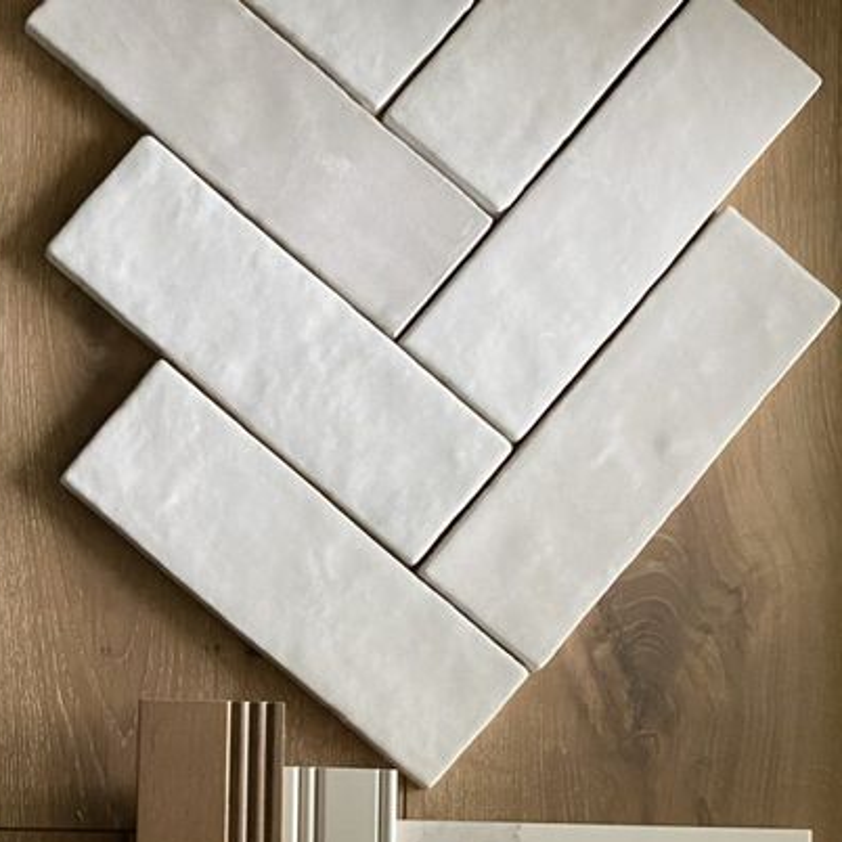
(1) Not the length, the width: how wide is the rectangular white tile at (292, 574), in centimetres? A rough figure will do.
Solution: 7 centimetres
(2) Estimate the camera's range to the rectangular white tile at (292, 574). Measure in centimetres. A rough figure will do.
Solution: 118 centimetres
